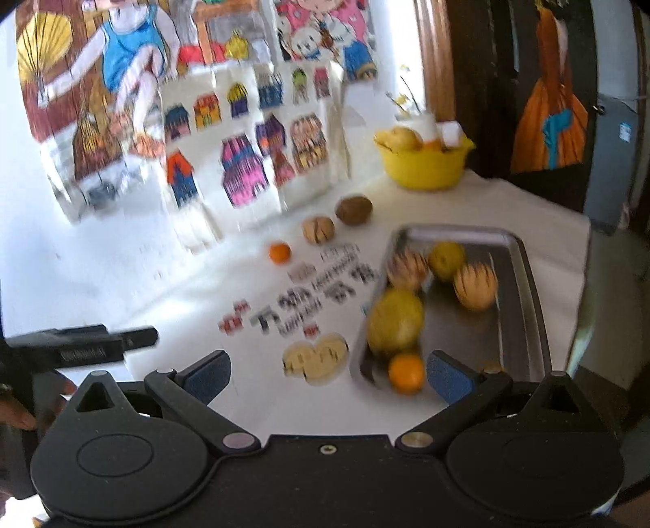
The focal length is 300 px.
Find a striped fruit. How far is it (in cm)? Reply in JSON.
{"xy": [318, 230], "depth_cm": 47.1}
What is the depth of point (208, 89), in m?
0.344
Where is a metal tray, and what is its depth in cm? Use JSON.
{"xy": [524, 280], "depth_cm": 33.5}
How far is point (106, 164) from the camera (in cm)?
29.9
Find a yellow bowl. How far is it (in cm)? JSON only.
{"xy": [423, 167], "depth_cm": 53.3}
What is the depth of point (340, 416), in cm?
26.0
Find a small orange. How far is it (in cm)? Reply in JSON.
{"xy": [406, 373], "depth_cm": 25.8}
